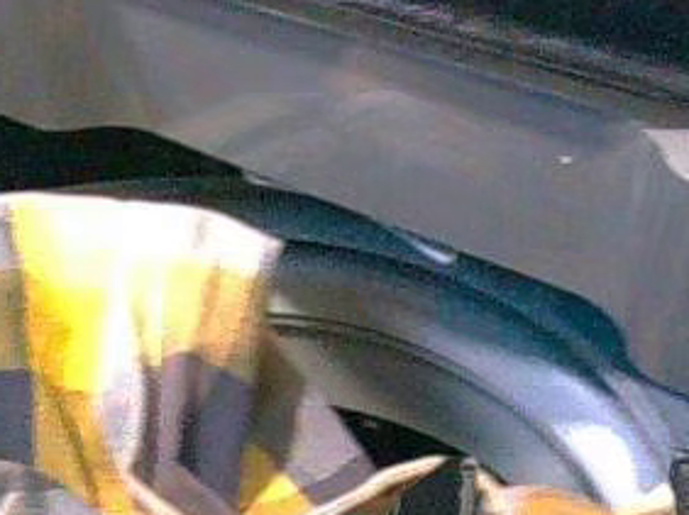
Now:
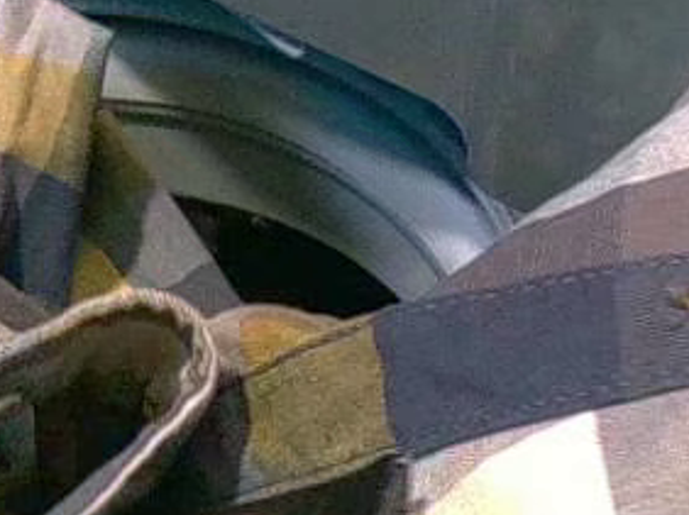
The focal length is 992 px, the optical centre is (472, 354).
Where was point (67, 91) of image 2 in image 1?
[243, 295]
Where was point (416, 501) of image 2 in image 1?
out of view
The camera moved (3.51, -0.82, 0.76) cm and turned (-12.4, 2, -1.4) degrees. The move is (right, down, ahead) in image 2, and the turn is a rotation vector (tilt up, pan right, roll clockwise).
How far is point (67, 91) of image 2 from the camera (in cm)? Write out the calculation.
Match in image 1: (243, 295)
Lens distortion: small
Without the rotation = (243, 295) rotated by (12.4, -2, 1.4) degrees = (201, 65)
Parallax in x = 201 - 67 = 134 px
Pixels from centre = 201 - 472 = -271 px
Depth = (focal length * move right - pixels from centre * move ahead) / parallax = (992 * 3.51 - (-271) * 0.76) / 134 = (3481.92 - (-205.96)) / 134 = 3687.88 / 134 = 27.5 cm
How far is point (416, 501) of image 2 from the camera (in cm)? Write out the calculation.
Match in image 1: out of view, so can't triangulate
Depth by eye: about 11.3 cm
